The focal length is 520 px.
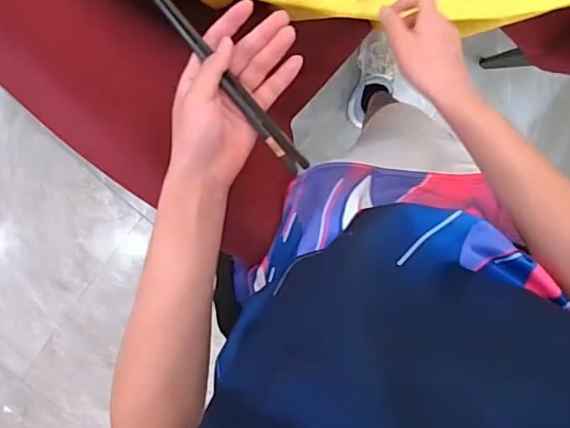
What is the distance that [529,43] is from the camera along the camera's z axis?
96.9 cm

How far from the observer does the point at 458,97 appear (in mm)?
452

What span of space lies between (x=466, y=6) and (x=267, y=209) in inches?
15.40

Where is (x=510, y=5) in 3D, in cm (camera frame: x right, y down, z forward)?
(31.3, -29.6, 64.2)

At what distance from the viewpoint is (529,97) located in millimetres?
1428

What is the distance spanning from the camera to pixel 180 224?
0.43 meters

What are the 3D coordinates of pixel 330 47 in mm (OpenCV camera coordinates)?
(82, -313, 941)

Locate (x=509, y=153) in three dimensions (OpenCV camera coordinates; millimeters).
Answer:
(196, -53, 423)

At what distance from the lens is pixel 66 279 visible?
1476 millimetres

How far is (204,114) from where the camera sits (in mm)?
410

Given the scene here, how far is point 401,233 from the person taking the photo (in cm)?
36.8

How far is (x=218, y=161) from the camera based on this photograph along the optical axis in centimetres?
43.5

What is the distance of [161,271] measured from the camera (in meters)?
0.42
